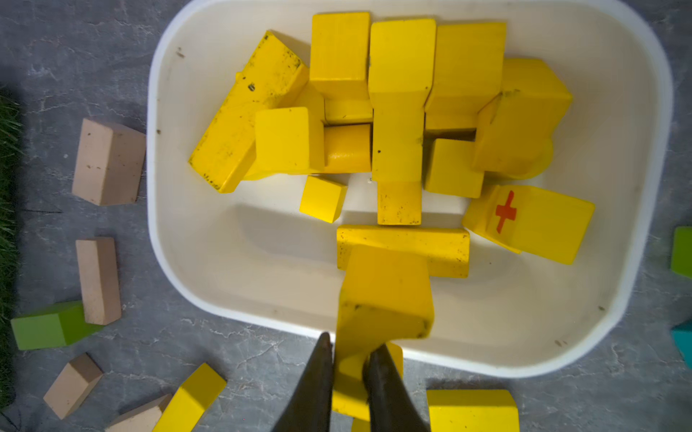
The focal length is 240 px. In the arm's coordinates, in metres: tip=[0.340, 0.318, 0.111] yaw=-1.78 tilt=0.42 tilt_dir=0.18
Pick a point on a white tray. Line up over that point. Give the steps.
White tray: at (154, 167)
Where the gripper would land: (348, 348)
Error right in the picture ≈ -0.117 m
Error up in the picture ≈ 0.069 m
Picture right, in the arm's axes = (cos(yaw), sin(yaw)) = (cos(-1.78), sin(-1.78)) = (-0.208, -0.978)
Picture up, in the arm's axes = (-sin(yaw), cos(yaw)) = (0.978, -0.208)
Move = error right · picture right + error up · picture up = -0.117 · (-0.208, -0.978) + 0.069 · (0.978, -0.208) = (0.092, 0.100) m
New position = tip + move = (0.340, 0.318) + (0.092, 0.100) = (0.432, 0.418) m
Length of the move = √(0.092² + 0.100²) = 0.136 m
Lined up before moving (within 0.02 m)? 0.136 ≥ 0.02, so no
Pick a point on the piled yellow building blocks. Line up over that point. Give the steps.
Piled yellow building blocks: at (401, 56)
Where the gripper would land: (348, 348)
Error right in the picture ≈ 0.019 m
Error up in the picture ≈ 0.117 m
Picture right, in the arm's axes = (cos(yaw), sin(yaw)) = (cos(-1.78), sin(-1.78)) = (-0.208, -0.978)
Picture up, in the arm's axes = (-sin(yaw), cos(yaw)) = (0.978, -0.208)
Move = error right · picture right + error up · picture up = 0.019 · (-0.208, -0.978) + 0.117 · (0.978, -0.208) = (0.110, -0.043) m
New position = tip + move = (0.340, 0.318) + (0.110, -0.043) = (0.450, 0.275) m
Length of the move = √(0.110² + (-0.043)²) = 0.118 m
Lined up before moving (within 0.02 m)? 0.118 ≥ 0.02, so no
